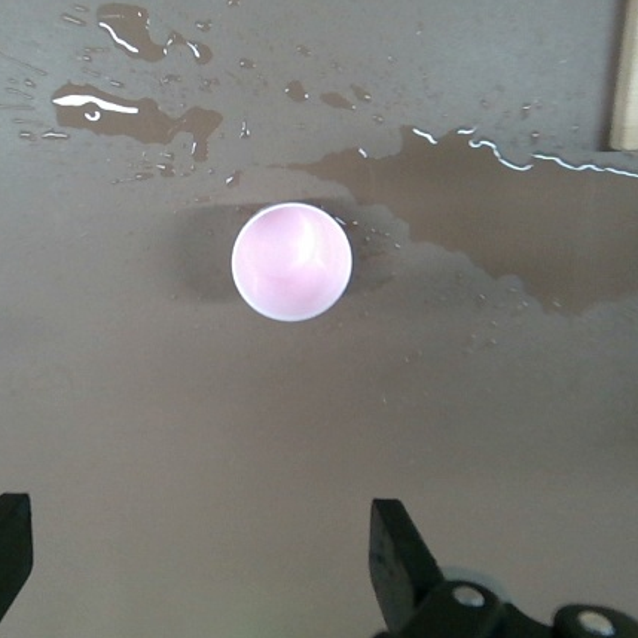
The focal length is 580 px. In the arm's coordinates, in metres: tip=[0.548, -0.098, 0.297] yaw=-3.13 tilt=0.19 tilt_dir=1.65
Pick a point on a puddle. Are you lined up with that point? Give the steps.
Puddle: at (585, 232)
Going straight down, the gripper lands at: (218, 283)
Gap right in the picture ≈ 0.290 m
Gap up in the picture ≈ 0.035 m
Picture right, in the arm's axes = (cos(yaw), sin(yaw)) = (cos(-3.13), sin(-3.13)) = (-1.000, -0.012)
Picture up, in the arm's axes = (-sin(yaw), cos(yaw)) = (0.012, -1.000)
Move = gap right × picture right + gap up × picture up = 0.290 × (-1.000, -0.012) + 0.035 × (0.012, -1.000) = (-0.290, -0.038) m
Goal = tip + move = (0.548, -0.098) + (-0.290, -0.038) = (0.258, -0.136) m
Length of the move = √((-0.290)² + (-0.038)²) = 0.292 m
Lined up (within 0.02 m)? 0.292 ≥ 0.02, so no
